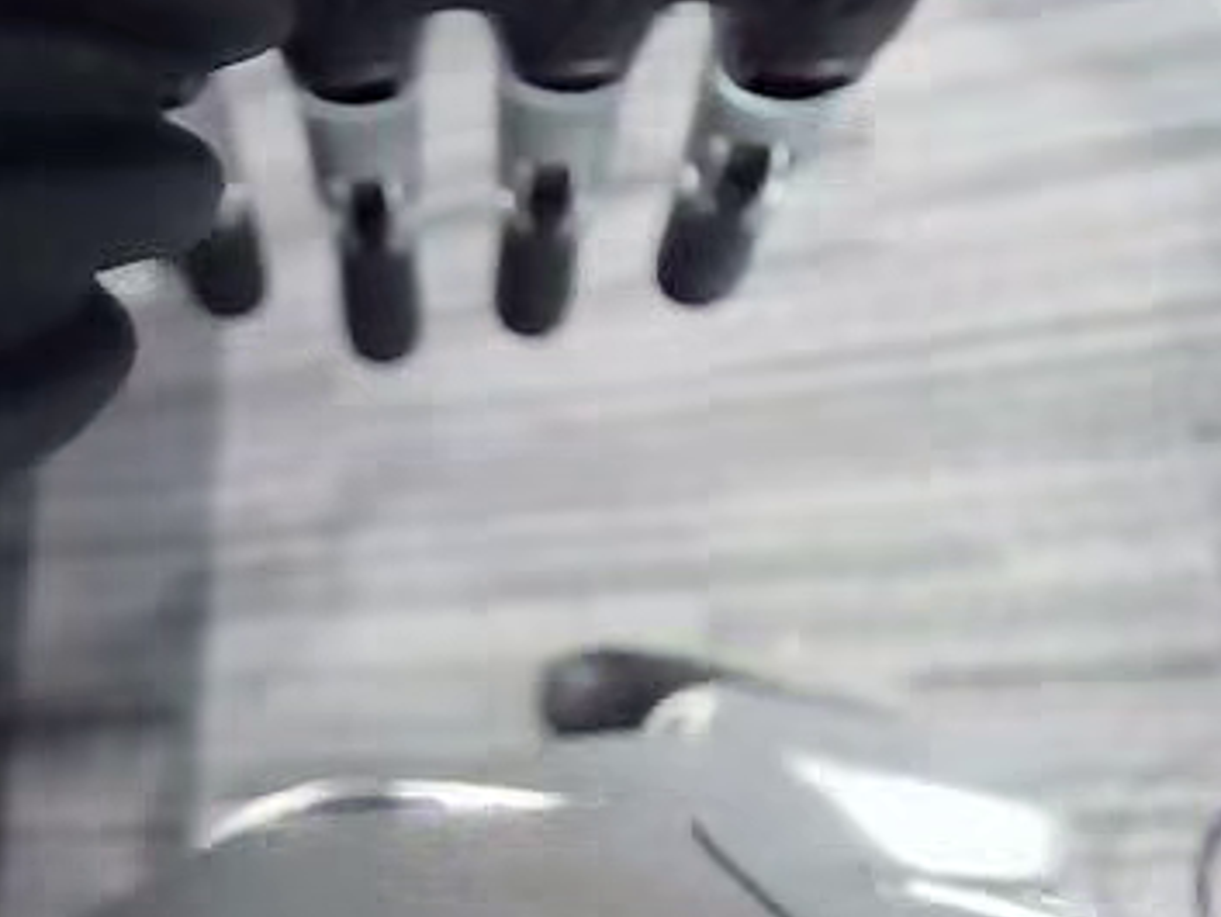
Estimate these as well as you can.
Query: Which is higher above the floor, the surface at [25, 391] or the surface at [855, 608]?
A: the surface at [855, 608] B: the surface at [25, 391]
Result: B
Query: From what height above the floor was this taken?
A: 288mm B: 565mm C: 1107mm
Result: B
